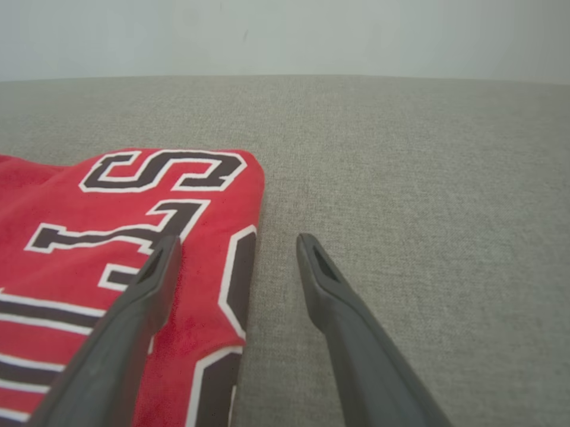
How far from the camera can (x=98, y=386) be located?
5.3 cm

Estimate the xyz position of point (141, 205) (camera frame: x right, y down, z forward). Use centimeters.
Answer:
(-5.8, -0.4, 11.1)

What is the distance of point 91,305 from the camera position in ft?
0.271

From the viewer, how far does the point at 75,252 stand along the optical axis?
3.80 inches

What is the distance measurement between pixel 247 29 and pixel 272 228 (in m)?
0.391

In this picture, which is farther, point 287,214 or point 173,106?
point 173,106

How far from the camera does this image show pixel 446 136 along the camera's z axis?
21.4 cm

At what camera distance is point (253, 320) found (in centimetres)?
11.4

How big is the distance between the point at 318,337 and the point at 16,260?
120mm

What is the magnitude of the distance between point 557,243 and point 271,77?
25.3 cm

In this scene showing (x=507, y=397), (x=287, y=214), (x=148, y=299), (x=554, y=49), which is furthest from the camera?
(x=554, y=49)

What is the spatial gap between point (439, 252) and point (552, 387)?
0.062m

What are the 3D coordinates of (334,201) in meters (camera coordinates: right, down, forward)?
(0.026, -0.007, 0.161)

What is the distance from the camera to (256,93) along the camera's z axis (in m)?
0.263

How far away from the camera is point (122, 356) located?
60mm

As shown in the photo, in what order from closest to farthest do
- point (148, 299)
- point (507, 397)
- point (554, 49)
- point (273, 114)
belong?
point (148, 299), point (507, 397), point (273, 114), point (554, 49)

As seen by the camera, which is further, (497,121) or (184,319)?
(497,121)

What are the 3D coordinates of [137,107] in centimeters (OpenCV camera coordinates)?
(-12.8, -9.3, 24.4)

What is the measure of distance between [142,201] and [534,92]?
355mm

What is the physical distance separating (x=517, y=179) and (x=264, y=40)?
377 millimetres

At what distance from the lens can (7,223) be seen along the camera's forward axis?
10.3 cm

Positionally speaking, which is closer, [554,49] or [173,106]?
[173,106]

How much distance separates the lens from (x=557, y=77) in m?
0.443
